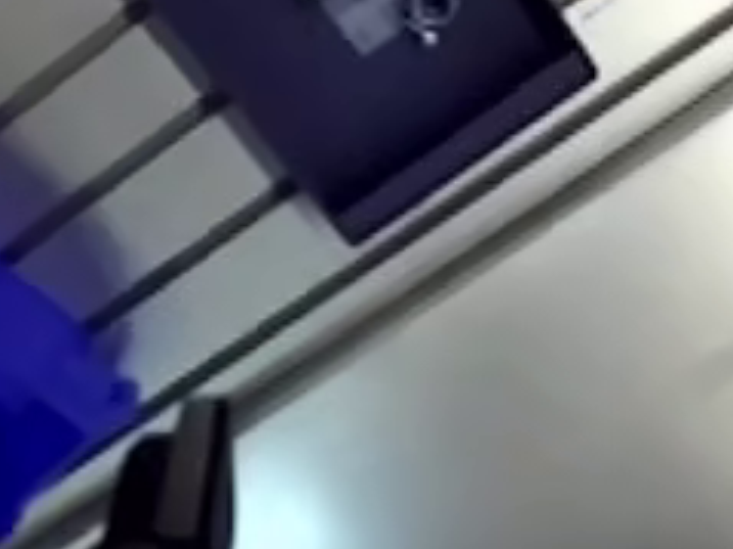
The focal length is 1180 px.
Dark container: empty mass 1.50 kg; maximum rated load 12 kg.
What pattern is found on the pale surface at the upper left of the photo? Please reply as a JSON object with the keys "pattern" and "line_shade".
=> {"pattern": "parallel stripes", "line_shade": "dark"}
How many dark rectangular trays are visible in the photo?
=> One tray.
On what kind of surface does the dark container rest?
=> A pale, grooved metallic surface.
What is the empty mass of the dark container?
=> The empty mass of the dark container is 1.50 kg.
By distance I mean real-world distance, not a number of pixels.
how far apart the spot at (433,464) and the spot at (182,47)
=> Approx. 9.1 inches
